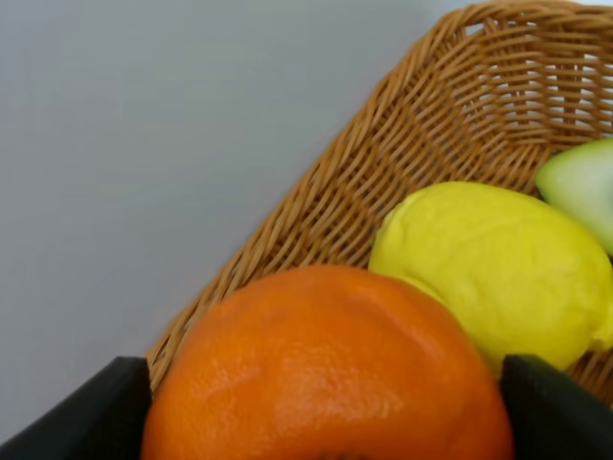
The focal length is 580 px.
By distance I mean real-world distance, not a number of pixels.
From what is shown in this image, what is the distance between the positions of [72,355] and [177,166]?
0.287 feet

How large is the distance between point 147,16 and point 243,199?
0.290 ft

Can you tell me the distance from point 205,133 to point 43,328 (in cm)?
10.0

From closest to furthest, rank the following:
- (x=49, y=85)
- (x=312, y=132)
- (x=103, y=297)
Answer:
(x=49, y=85) → (x=103, y=297) → (x=312, y=132)

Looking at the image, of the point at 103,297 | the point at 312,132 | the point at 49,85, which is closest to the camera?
the point at 49,85

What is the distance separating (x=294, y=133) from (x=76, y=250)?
11.1 centimetres

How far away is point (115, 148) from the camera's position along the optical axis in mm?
223

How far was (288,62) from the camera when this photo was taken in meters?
0.27

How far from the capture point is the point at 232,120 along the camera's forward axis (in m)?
0.25

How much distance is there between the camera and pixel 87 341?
0.789 ft

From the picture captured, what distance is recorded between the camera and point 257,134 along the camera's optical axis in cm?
26.4

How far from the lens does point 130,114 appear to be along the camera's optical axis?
8.82 inches

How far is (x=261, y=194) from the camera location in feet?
0.90

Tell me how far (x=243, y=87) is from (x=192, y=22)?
3.5 cm

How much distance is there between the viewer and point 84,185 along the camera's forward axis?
0.720 ft

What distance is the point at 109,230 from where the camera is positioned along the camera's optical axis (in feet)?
0.76

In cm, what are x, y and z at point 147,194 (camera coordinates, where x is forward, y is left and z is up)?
(23.8, 6.5, 1.3)

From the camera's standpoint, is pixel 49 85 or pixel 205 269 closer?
pixel 49 85

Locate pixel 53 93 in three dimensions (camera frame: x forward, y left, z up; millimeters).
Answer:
(204, 88, 46)

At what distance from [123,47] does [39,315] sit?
0.10m

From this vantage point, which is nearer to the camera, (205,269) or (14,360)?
(14,360)

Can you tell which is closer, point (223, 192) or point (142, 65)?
point (142, 65)

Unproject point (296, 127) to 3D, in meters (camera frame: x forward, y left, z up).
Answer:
(0.277, 0.005, 0.047)
